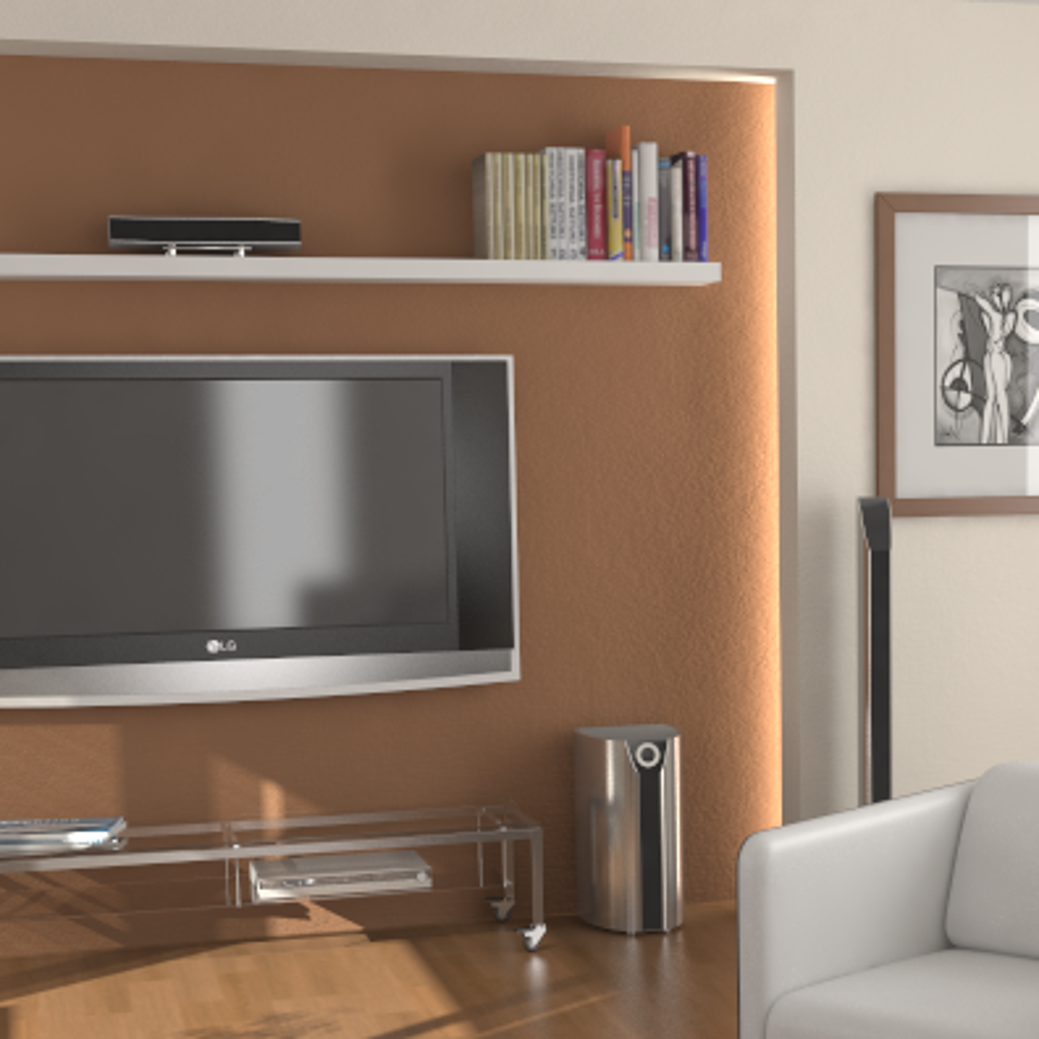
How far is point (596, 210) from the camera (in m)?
6.244
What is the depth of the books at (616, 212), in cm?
627.9
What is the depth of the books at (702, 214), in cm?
636.2
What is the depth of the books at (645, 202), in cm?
631.0
